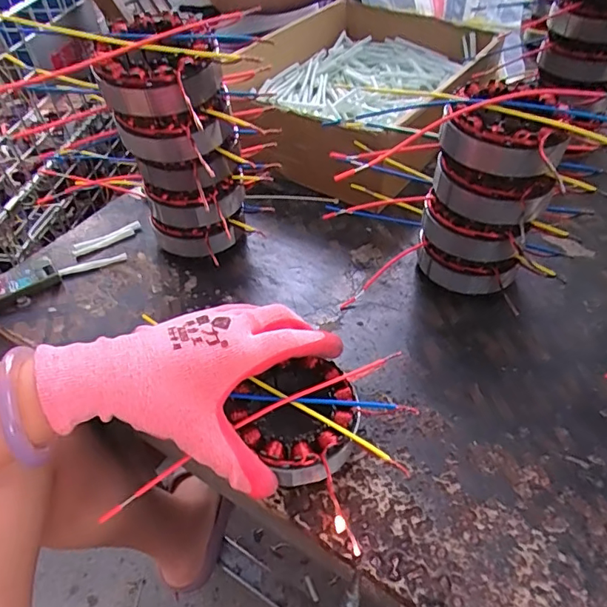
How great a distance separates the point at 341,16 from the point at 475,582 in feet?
2.302

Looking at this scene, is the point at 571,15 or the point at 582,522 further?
the point at 571,15

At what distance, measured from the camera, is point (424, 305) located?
0.435 m

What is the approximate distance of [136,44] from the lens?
345 mm

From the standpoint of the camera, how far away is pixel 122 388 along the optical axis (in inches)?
11.04

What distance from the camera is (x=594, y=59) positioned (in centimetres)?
52.5

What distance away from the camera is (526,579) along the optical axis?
286mm

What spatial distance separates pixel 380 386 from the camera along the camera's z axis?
377 mm

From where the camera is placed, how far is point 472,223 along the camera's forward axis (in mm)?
383

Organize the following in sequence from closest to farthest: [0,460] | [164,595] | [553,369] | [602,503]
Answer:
[0,460] → [602,503] → [553,369] → [164,595]

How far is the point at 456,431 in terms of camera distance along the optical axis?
1.157ft

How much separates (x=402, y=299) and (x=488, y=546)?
0.206 meters

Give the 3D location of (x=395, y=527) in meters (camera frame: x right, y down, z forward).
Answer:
(0.056, 0.137, 0.308)

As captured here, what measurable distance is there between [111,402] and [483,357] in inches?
10.79

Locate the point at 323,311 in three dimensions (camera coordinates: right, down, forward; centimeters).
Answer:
(1.7, 0.7, 43.1)

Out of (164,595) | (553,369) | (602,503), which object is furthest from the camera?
(164,595)

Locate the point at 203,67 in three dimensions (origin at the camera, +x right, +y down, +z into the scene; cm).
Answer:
(-6.7, -15.8, 33.7)

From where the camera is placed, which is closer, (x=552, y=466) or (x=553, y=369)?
(x=552, y=466)

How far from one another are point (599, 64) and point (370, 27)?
0.326 metres

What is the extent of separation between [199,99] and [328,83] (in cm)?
35.6

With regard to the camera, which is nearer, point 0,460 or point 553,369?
point 0,460

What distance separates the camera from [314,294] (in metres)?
0.444

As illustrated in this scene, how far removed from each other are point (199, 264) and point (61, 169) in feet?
2.332
